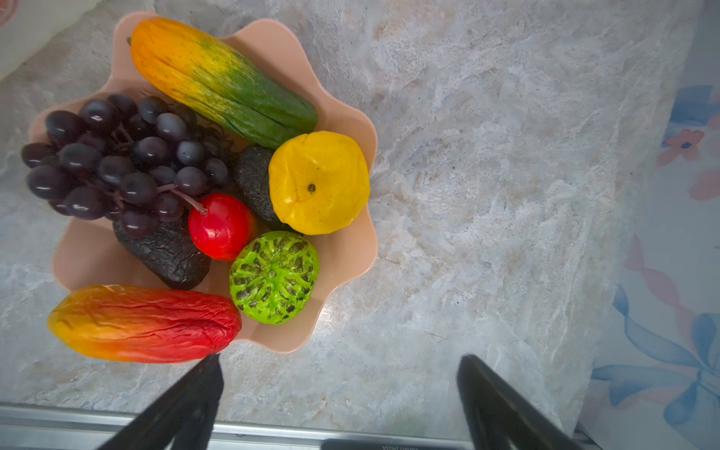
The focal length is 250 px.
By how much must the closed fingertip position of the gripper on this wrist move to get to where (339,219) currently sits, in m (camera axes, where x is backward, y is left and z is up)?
(-0.083, 0.004, 0.054)

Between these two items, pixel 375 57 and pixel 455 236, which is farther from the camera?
pixel 455 236

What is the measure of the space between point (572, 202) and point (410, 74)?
25.7 cm

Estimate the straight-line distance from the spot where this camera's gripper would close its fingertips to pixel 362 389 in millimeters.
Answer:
253

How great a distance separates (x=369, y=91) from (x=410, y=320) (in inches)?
9.82

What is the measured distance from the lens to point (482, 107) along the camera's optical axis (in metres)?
0.289

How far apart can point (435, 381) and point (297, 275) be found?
25.2 centimetres

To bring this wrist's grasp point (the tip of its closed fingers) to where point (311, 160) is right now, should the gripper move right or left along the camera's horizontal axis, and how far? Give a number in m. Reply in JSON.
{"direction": "left", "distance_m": 0.022}

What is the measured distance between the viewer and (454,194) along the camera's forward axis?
0.970ft

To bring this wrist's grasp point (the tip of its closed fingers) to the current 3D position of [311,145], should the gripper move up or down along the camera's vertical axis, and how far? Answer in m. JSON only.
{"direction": "up", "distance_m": 0.100}

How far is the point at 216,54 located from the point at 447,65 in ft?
0.768

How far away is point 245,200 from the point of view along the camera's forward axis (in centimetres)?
21.5

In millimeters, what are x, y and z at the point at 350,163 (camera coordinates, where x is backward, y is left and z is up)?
(-171, -4, 39)

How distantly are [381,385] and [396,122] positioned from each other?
291 millimetres

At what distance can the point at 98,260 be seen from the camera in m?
0.202

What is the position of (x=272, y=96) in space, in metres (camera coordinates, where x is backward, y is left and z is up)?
(-0.189, 0.054, 0.090)

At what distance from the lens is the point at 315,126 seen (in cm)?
22.7

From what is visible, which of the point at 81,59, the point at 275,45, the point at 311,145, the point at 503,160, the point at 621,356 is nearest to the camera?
the point at 311,145

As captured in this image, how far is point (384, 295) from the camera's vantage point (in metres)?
0.296

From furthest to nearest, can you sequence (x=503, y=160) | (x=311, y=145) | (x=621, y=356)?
(x=621, y=356), (x=503, y=160), (x=311, y=145)

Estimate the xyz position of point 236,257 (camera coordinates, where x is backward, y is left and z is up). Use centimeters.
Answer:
(-20.6, 8.7, -2.4)

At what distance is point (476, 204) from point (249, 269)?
0.858 feet

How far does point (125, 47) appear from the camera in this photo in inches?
7.10

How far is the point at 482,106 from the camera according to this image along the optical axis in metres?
0.289

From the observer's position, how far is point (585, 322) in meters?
0.344
